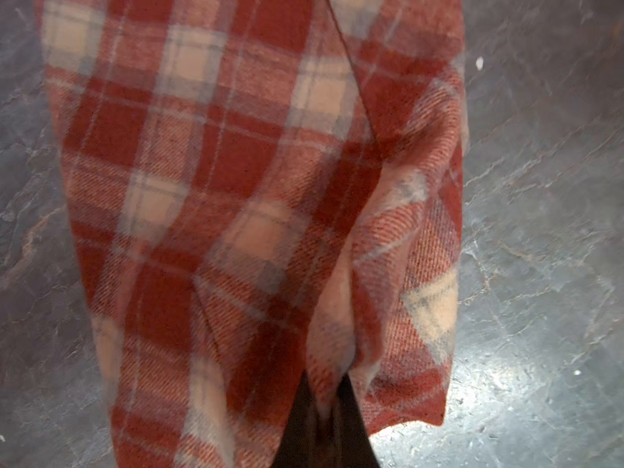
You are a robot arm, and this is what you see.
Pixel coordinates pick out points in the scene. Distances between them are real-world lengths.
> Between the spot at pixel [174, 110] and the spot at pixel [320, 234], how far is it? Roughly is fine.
Looks like 5 in.
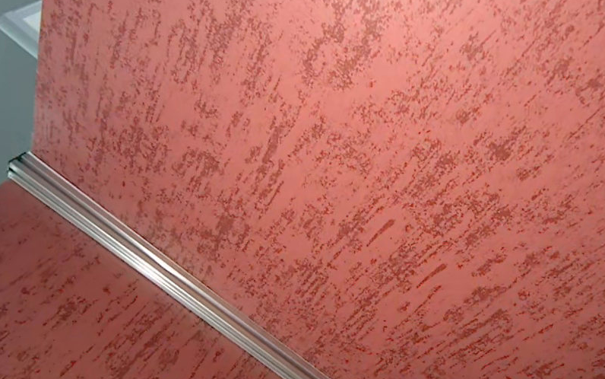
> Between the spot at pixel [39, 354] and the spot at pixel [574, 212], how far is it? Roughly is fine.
Looks like 29 in.
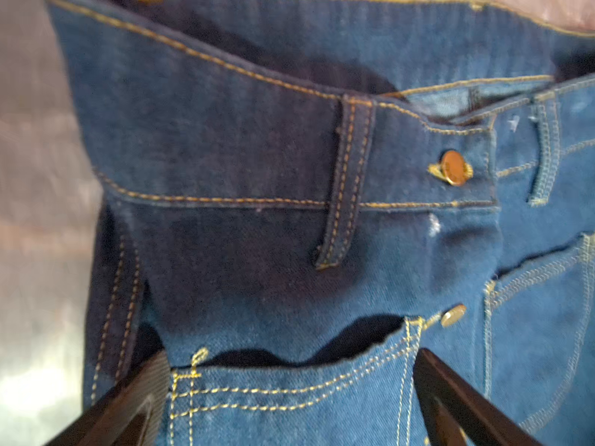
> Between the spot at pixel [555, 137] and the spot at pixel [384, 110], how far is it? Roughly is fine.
Looks like 5 in.
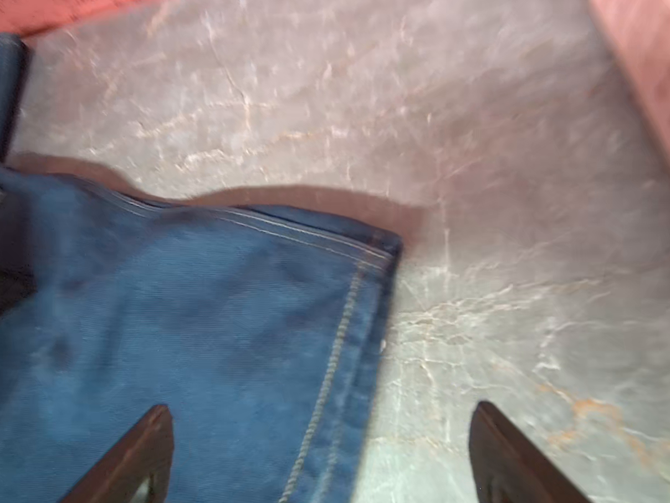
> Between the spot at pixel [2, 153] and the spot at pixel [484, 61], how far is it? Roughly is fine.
Looks like 19 in.
